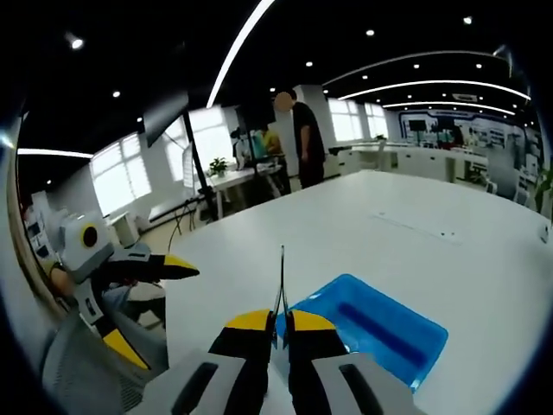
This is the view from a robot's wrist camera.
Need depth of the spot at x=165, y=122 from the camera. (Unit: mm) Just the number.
632
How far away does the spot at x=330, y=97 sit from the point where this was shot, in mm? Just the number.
4511
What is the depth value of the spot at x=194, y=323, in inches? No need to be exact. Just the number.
10
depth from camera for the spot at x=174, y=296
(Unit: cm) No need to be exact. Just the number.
32
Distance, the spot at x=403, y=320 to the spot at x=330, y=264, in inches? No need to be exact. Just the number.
8
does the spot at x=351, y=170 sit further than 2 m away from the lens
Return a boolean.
true
